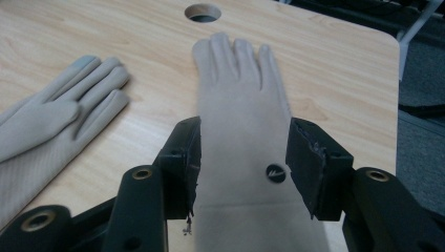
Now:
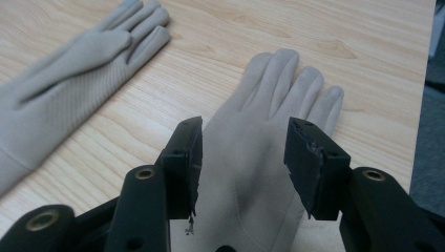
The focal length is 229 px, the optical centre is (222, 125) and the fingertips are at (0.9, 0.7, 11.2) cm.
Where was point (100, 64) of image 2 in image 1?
[40, 143]
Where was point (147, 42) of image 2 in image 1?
[100, 110]
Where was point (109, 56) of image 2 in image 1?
[52, 132]
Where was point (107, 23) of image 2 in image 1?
[54, 89]
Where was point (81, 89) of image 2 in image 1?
[13, 177]
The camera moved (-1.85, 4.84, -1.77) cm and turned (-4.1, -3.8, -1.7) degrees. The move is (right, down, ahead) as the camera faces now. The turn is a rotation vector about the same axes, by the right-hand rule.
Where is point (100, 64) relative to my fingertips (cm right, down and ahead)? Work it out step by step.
In image 1: (40, 143)
Lens distortion: small
Without the rotation = (40, 143) rotated by (4.1, 3.8, 1.7) degrees = (64, 121)
Parallax in y = 121 - 64 = 57 px
Pixels from centre = 121 - 125 = -4 px
Depth = (focal length × move down - pixels from centre × move ahead) / parallax = (229 × 4.84 - (-4) × (-1.77)) / 57 = (1108.36 - 7.08) / 57 = 1101.28 / 57 = 19.3 cm
Right of the camera = (x - centre x) × depth / focal length = (100 - 222) × 19.3 / 229 = -10.3 cm
Down from the camera = (y - centre y) × depth / focal length = (64 - 125) × 19.3 / 229 = -5.1 cm
From the fingertips = (right, down, depth) - fingertips = (-10.3, -5.1, 19.3) - (0.9, 0.7, 11.2) = (-11.2, -5.8, 8.1) cm
Between the fingers? no
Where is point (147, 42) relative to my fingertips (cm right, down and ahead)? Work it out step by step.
In image 1: (100, 110)
Lens distortion: small
Without the rotation = (100, 110) rotated by (4.1, 3.8, 1.7) degrees = (119, 91)
Parallax in y = 91 - 42 = 49 px
Pixels from centre = 91 - 125 = -34 px
Depth = (focal length × move down - pixels from centre × move ahead) / parallax = (229 × 4.84 - (-34) × (-1.77)) / 49 = (1108.36 - 60.18) / 49 = 1048.18 / 49 = 21.4 cm
Right of the camera = (x - centre x) × depth / focal length = (147 - 222) × 21.4 / 229 = -7.0 cm
Down from the camera = (y - centre y) × depth / focal length = (42 - 125) × 21.4 / 229 = -7.8 cm
From the fingertips = (right, down, depth) - fingertips = (-7.0, -7.8, 21.4) - (0.9, 0.7, 11.2) = (-7.9, -8.5, 10.2) cm
Between the fingers? no
